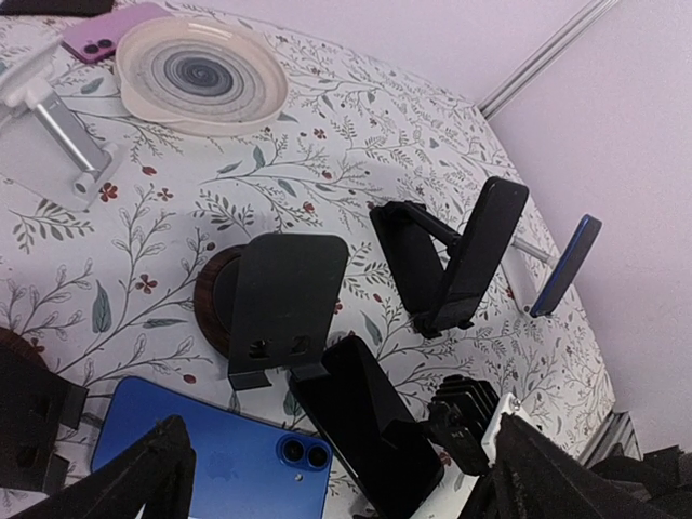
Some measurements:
**Need the closer of pixel (148, 464) and pixel (418, 488) to the camera.**
Pixel (148, 464).

**Tell me if pixel (290, 154) is farther away than pixel (83, 154). Yes or no?**
Yes.

**distance camera pixel (209, 414)
[cm]**
19.9 centimetres.

**Would you say pixel (548, 283) sits under 30 centimetres away from the camera? Yes or no?**
No.

**i need the depth for pixel (101, 437)
[cm]**
15.8 centimetres.

